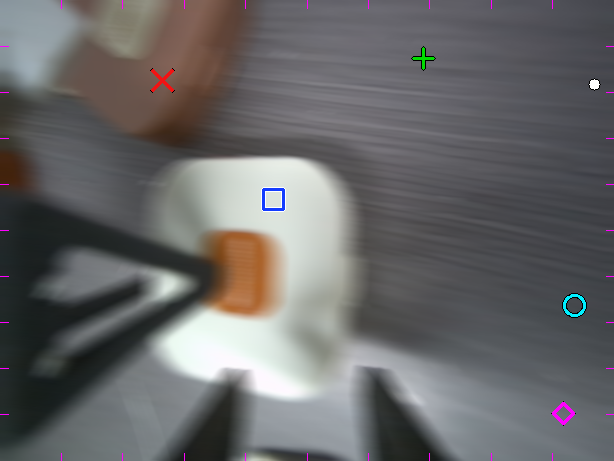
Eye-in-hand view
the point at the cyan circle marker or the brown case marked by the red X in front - The point at the cyan circle marker.
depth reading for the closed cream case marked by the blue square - 118mm.
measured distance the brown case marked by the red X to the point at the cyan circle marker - 218mm.
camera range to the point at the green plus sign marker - 122mm.
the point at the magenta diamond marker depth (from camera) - 109mm.
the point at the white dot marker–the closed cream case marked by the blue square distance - 141mm.
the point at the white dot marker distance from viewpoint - 103mm.
